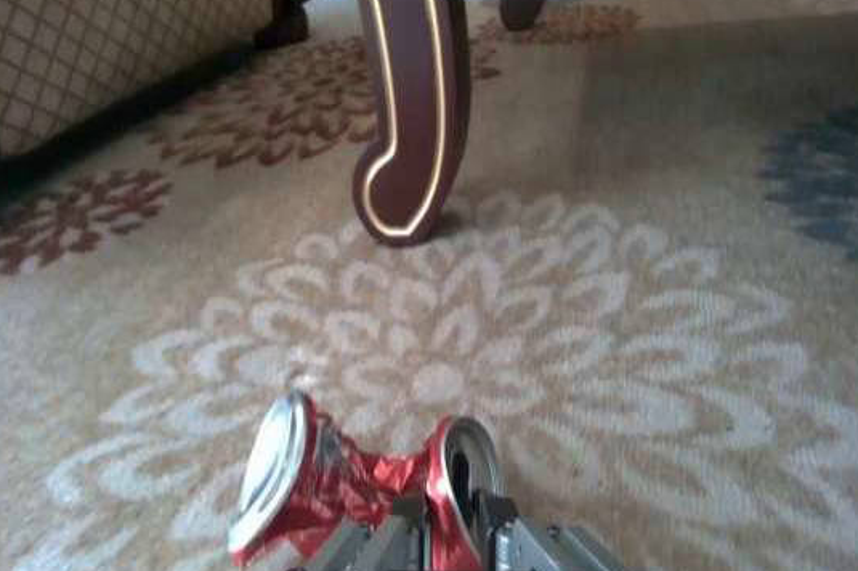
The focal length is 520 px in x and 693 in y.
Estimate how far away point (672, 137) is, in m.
0.53
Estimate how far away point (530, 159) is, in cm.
53.0
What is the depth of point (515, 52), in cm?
85.1
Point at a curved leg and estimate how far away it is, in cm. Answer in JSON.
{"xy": [409, 103], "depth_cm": 38.7}
